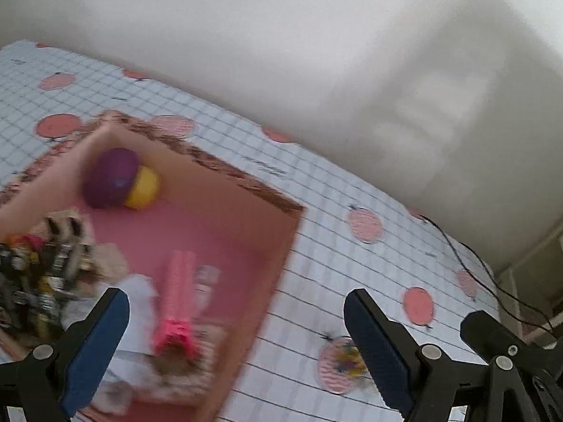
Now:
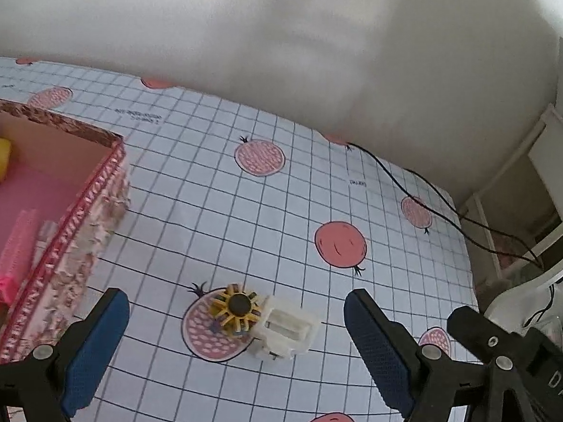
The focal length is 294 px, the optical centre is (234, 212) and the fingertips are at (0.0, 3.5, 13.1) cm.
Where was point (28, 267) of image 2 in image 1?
[194, 310]
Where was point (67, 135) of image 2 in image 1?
[239, 189]
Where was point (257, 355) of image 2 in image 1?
[366, 390]
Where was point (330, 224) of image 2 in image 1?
[412, 289]
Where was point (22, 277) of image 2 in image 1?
[192, 321]
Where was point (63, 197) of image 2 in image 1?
[216, 243]
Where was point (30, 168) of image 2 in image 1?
[174, 204]
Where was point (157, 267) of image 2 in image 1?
[298, 316]
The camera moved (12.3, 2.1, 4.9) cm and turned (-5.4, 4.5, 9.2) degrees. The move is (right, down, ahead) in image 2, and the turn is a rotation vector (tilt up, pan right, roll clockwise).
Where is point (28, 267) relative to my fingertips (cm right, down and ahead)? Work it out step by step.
Match in image 1: (194, 310)
Lens distortion: too large to triangulate
Estimated depth ≈ 19.1 cm
Right of the camera ≈ -16.6 cm
Down from the camera ≈ 4.4 cm
Offset = (right, down, depth) − fingertips = (-16.6, 4.4, 19.1) − (0.0, 3.5, 13.1) = (-16.6, 0.9, 6.0) cm
Is that point where the fingertips would close? no
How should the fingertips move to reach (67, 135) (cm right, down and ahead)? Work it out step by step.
Match in image 1: (239, 189)
Lens distortion: too large to triangulate
Estimated depth ≈ 21.6 cm
Right of the camera ≈ -14.2 cm
Down from the camera ≈ -6.6 cm
Offset = (right, down, depth) − fingertips = (-14.2, -6.6, 21.6) − (0.0, 3.5, 13.1) = (-14.2, -10.1, 8.5) cm
Is that point where the fingertips would close? no
